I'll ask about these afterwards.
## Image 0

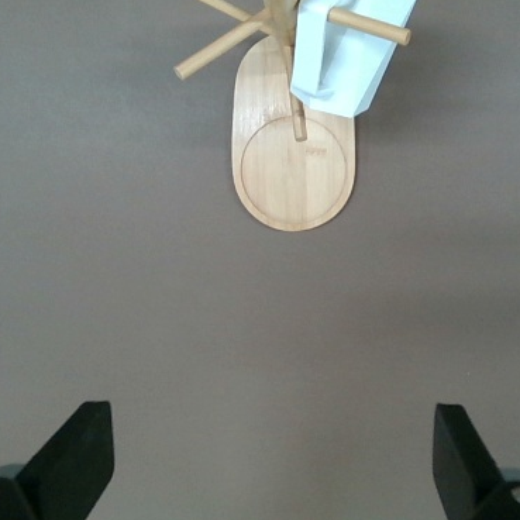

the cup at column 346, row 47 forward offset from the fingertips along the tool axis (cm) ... 22
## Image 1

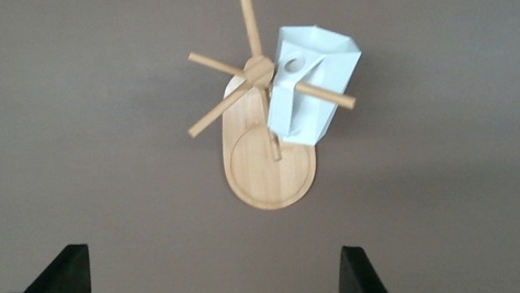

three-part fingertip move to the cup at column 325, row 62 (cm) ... 9 to the right, 9 up and 23 forward
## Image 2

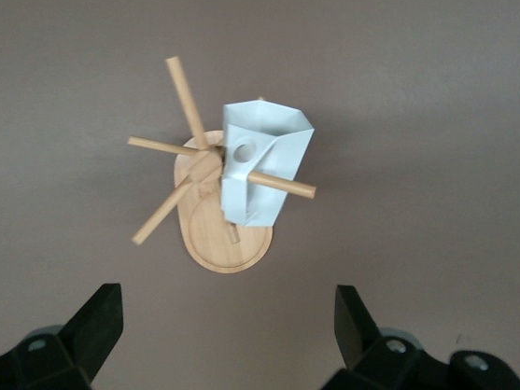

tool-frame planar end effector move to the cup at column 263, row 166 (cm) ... 2 to the right and 5 up
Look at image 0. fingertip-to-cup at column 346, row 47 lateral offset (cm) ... 4 to the right
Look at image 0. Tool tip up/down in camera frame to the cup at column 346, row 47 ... up
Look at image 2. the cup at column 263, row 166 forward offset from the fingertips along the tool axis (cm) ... 14
